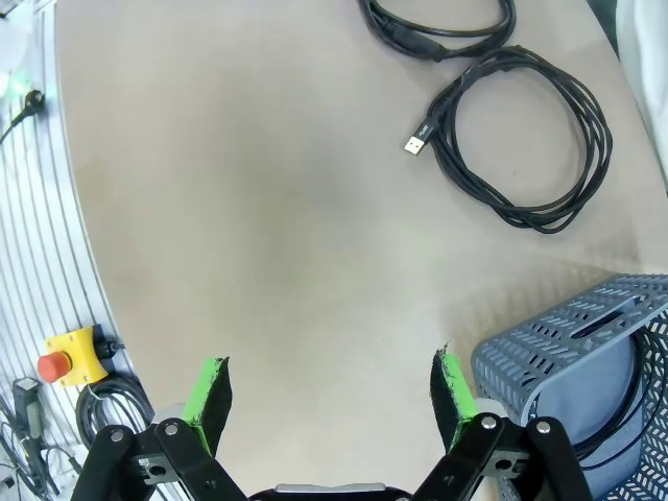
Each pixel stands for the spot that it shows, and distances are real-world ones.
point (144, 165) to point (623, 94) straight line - 19.8in.
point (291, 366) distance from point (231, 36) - 12.1in.
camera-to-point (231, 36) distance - 11.8in.
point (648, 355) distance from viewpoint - 11.6in.
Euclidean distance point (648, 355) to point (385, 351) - 11.7in.
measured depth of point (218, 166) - 12.1in.
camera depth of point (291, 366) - 12.4in.
